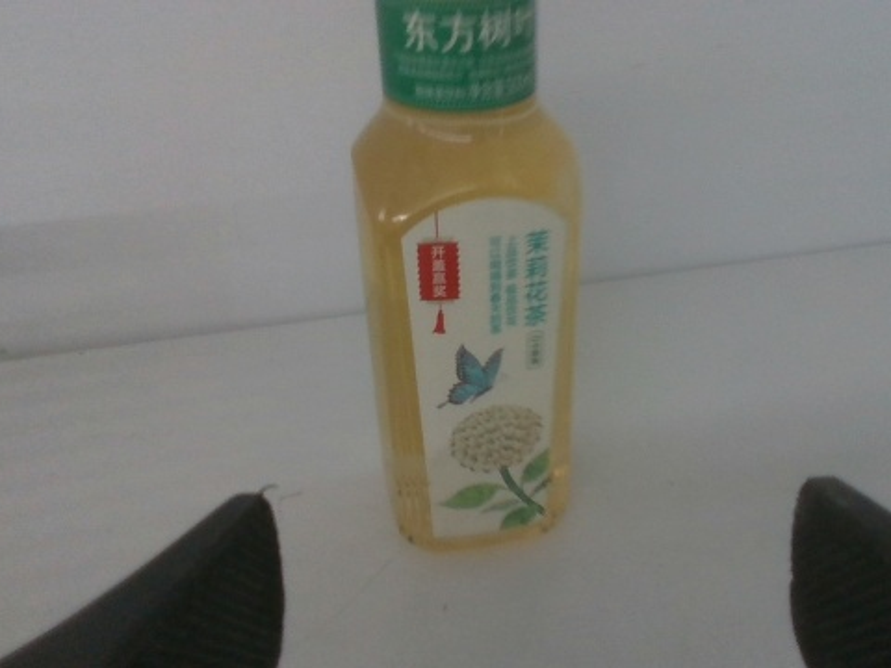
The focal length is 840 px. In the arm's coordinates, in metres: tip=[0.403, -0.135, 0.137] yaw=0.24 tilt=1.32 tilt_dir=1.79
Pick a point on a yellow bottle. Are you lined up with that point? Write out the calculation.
Yellow bottle: at (464, 166)
Where the gripper would land if lowered vertically: below the picture
Gap right in the picture ~ -0.014 m
Gap up in the picture ~ 0.112 m
Picture right, in the arm's axes = (cos(yaw), sin(yaw)) = (cos(0.24), sin(0.24)) = (0.971, 0.238)
Picture up, in the arm's axes = (-sin(yaw), cos(yaw)) = (-0.238, 0.971)
Move = gap right * picture right + gap up * picture up = -0.014 * (0.971, 0.238) + 0.112 * (-0.238, 0.971) = (-0.040, 0.105) m
Goal = tip + move = (0.403, -0.135) + (-0.040, 0.105) = (0.363, -0.030) m
Distance to move = sqrt((-0.040)**2 + 0.105**2) = 0.112 m
Lined up (within 0.02 m)? 0.112 >= 0.02, so no
